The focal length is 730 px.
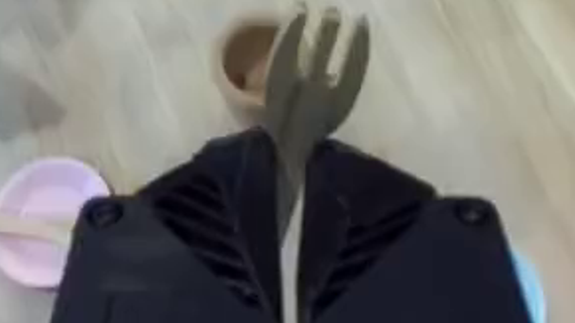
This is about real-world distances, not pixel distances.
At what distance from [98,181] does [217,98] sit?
0.091 m

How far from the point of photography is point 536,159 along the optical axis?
43.8 centimetres

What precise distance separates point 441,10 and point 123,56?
0.213 m

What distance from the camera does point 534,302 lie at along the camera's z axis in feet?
1.327

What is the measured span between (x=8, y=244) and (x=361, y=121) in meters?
0.230

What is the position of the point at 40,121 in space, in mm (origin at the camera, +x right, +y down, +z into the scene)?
(-164, -27, 480)

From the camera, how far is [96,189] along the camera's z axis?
45.3 cm

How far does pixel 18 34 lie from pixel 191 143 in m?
0.151

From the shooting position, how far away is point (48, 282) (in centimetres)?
43.9

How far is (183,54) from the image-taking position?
0.481 metres

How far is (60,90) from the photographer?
19.07 inches

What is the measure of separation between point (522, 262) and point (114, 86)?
0.911ft

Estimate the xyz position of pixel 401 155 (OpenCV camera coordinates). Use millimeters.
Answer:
(70, -4, 447)

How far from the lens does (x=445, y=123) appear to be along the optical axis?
1.473 feet

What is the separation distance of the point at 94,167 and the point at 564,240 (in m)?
0.290

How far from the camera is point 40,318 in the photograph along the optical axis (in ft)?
1.461

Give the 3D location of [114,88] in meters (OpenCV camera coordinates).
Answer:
(-0.116, -0.049, 0.480)

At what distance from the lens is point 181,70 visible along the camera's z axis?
478 millimetres
